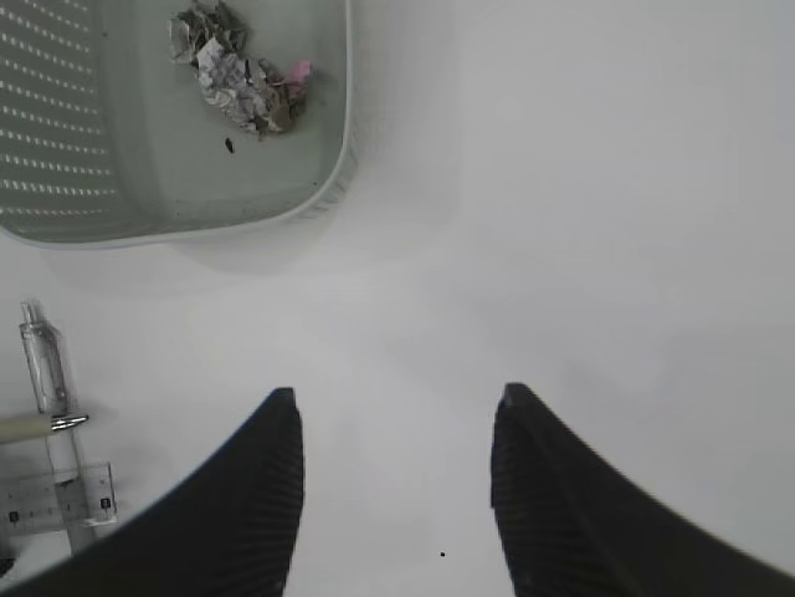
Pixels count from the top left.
**Sideways and up-down adjustment to point the claw at the ruler?
A: left 0.17 meters, then down 0.17 meters
B: right 0.17 meters, then down 0.17 meters
C: left 0.17 meters, then up 0.17 meters
D: right 0.17 meters, then up 0.17 meters**
A

**If the gripper moves 0.31 meters in the direction it points, is it still short of the ruler, or not?
A: No
B: Yes**
A

